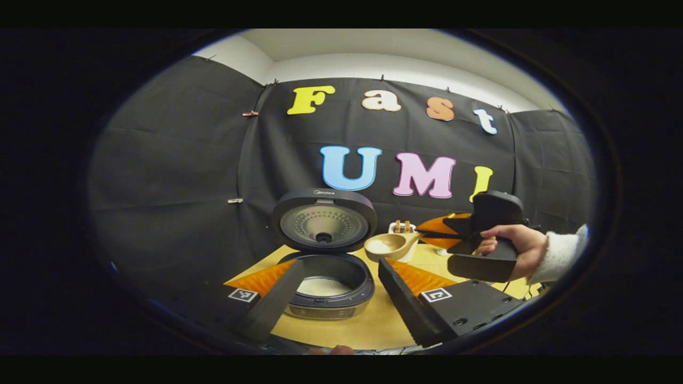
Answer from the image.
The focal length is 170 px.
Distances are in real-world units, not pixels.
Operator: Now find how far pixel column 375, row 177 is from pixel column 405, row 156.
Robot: Roughly 22.5cm
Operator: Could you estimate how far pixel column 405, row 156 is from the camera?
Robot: Roughly 88.8cm
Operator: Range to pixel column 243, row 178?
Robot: Roughly 95.9cm
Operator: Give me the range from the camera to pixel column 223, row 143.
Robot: Roughly 78.0cm
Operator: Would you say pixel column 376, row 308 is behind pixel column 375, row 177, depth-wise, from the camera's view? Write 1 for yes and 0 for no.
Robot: 0
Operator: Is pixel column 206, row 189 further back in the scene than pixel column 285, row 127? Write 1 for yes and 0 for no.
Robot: 0
